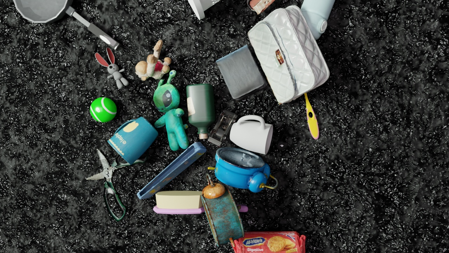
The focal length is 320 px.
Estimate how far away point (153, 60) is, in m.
0.78
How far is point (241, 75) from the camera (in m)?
0.77
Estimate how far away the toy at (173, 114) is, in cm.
80.1
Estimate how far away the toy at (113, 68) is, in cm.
84.7
